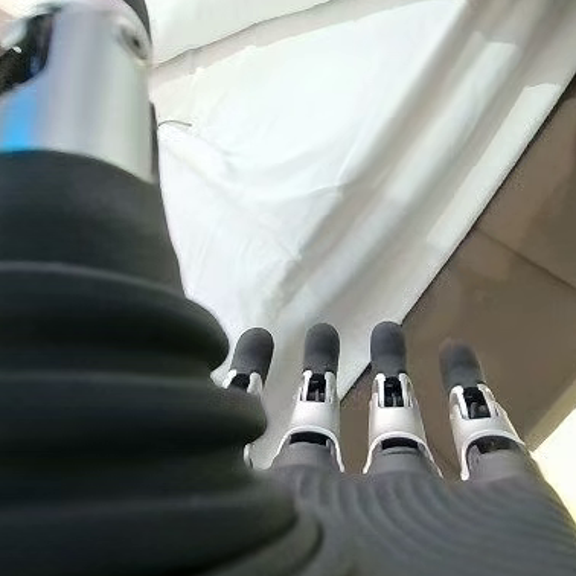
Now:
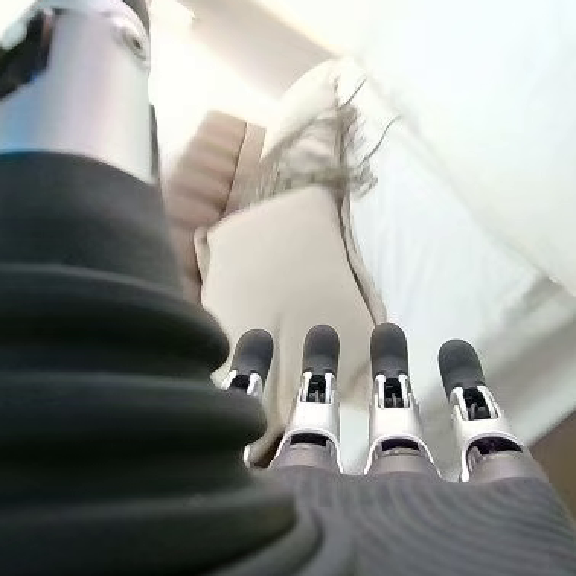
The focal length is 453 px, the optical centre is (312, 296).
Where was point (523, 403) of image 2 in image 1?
hidden
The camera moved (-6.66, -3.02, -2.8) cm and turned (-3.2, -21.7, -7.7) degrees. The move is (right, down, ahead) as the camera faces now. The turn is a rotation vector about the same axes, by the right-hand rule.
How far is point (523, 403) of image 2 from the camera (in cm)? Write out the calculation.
Match in image 1: hidden, so can't triangulate
Depth by eye ≈ 57.3 cm
